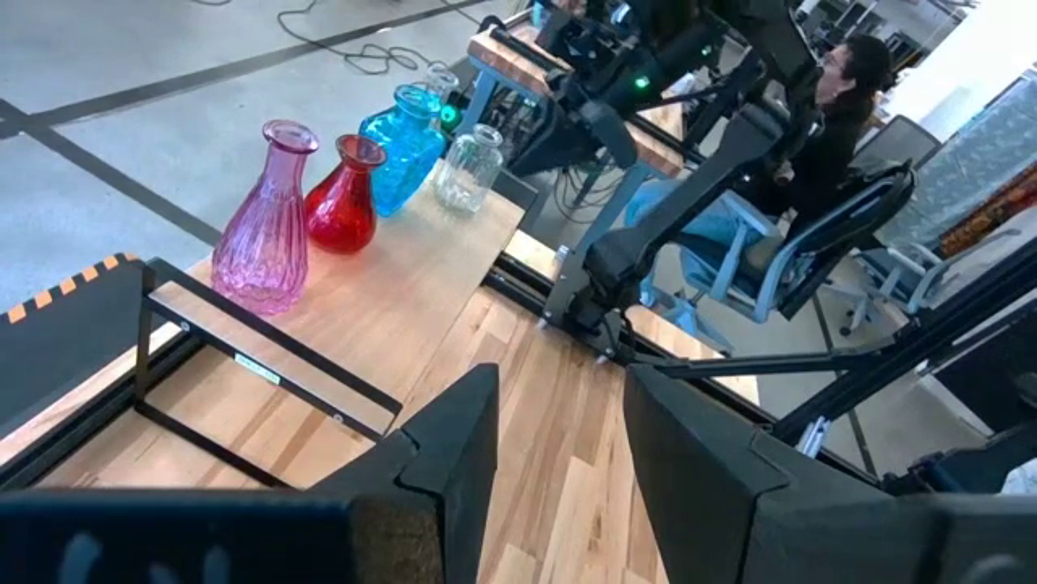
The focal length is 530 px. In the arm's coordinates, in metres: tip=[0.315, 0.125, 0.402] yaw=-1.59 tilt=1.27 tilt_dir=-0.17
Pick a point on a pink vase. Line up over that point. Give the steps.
Pink vase: at (261, 249)
Going straight down, the gripper lands: below the picture
Error right in the picture ≈ -0.128 m
Error up in the picture ≈ 0.247 m
Picture right, in the arm's axes = (cos(yaw), sin(yaw)) = (cos(-1.59), sin(-1.59)) = (-0.019, -1.000)
Picture up, in the arm's axes = (-sin(yaw), cos(yaw)) = (1.000, -0.019)
Move = error right · picture right + error up · picture up = -0.128 · (-0.019, -1.000) + 0.247 · (1.000, -0.019) = (0.249, 0.123) m
New position = tip + move = (0.315, 0.125) + (0.249, 0.123) = (0.564, 0.248) m
Distance to move = √(0.249² + 0.123²) = 0.278 m
Lined up before moving (within 0.02 m)? 0.278 ≥ 0.02, so no
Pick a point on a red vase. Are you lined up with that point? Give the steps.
Red vase: at (341, 203)
Going straight down, the gripper lands: below the picture
Error right in the picture ≈ -0.094 m
Error up in the picture ≈ 0.342 m
Picture right, in the arm's axes = (cos(yaw), sin(yaw)) = (cos(-1.59), sin(-1.59)) = (-0.019, -1.000)
Picture up, in the arm's axes = (-sin(yaw), cos(yaw)) = (1.000, -0.019)
Move = error right · picture right + error up · picture up = -0.094 · (-0.019, -1.000) + 0.342 · (1.000, -0.019) = (0.344, 0.088) m
New position = tip + move = (0.315, 0.125) + (0.344, 0.088) = (0.659, 0.213) m
Distance to move = √(0.344² + 0.088²) = 0.355 m
Lined up (within 0.02 m)? 0.355 ≥ 0.02, so no
